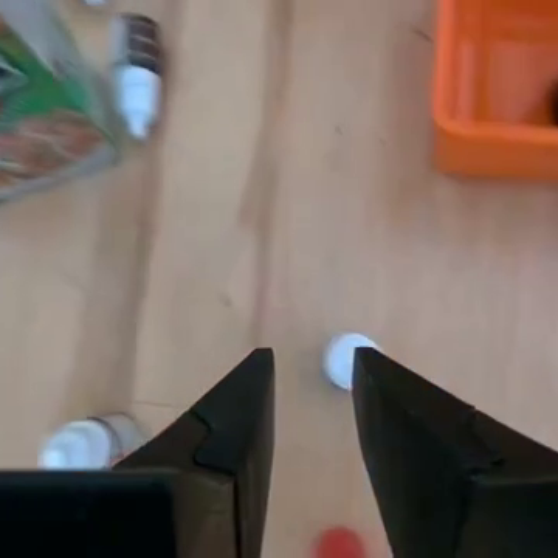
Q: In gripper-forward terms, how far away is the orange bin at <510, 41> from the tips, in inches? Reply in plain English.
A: The remaining forward travel before the fingers are even with the orange bin at <510, 41> is 5.1 in.
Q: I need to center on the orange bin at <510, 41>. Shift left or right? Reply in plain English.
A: The orange bin at <510, 41> is positioned to the gripper's right.
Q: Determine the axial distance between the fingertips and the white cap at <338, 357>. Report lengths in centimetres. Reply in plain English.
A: The remaining forward travel before the fingers are even with the white cap at <338, 357> is 4.4 cm.
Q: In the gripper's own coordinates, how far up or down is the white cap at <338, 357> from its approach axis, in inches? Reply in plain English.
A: The up/down move of the end effector in its own frame that lines it up with the white cap at <338, 357> is 0.9 in down.
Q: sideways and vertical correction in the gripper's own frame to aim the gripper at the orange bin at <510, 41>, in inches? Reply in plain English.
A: The in-plane displacement from the gripper axis to the orange bin at <510, 41> amounts to 3.6 in to the right and 3.0 in up.
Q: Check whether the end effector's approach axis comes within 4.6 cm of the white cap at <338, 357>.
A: Yes
